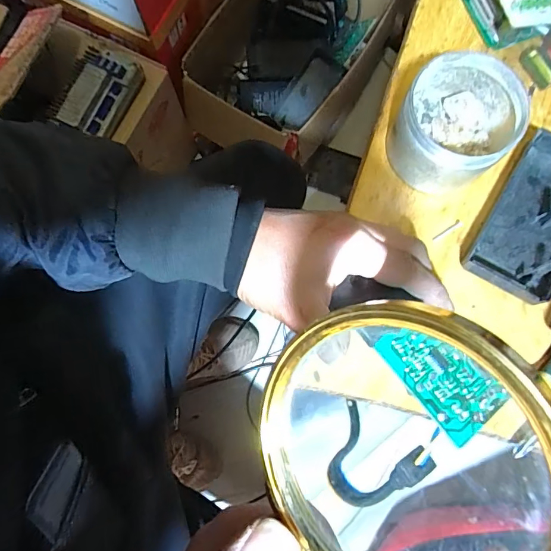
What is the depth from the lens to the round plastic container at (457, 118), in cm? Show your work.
Edge pixels: (394, 123), (528, 123)
Real size across the line of sight ~ 10.2 cm
Size in pixels = 528 - 394 = 134 px
Focal length ~ 420 px
Depth = focal length * real size / size in pixels = 420 * 10.2 / 134 = 32.0 cm
